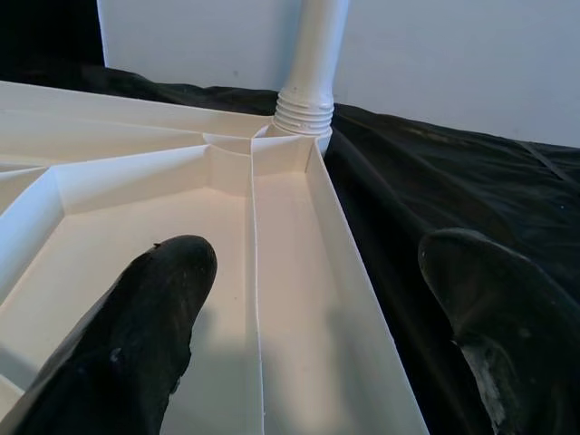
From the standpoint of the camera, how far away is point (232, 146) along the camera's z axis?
0.857ft

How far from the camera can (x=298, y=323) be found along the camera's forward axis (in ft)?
0.552

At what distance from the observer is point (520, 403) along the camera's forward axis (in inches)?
2.57

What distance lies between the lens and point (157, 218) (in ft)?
0.714

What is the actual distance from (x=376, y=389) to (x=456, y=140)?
0.430 meters

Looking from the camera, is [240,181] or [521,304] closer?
[521,304]

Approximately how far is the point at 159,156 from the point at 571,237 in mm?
343

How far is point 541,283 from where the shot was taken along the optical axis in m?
0.069

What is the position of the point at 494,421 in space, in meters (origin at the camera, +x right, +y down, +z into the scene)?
(0.040, 0.041, 0.071)

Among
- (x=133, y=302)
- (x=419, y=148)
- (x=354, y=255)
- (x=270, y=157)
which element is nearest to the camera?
(x=133, y=302)

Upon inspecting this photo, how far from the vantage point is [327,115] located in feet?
1.035

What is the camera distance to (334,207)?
0.228 m

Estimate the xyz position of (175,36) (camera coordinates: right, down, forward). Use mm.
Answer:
(-144, -221, 457)

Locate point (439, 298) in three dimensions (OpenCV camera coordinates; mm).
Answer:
(38, 22, 94)

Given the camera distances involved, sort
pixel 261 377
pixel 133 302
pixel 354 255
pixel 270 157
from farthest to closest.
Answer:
pixel 270 157 > pixel 354 255 > pixel 261 377 > pixel 133 302

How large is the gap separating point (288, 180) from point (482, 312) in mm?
225

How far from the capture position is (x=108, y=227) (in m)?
0.208

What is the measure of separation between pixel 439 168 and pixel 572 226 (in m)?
0.136

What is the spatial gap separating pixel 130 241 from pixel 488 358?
18.0 cm

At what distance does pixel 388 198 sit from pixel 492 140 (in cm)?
32.5

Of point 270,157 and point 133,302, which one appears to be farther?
point 270,157

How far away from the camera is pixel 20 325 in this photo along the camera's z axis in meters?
0.146

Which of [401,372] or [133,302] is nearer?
[133,302]
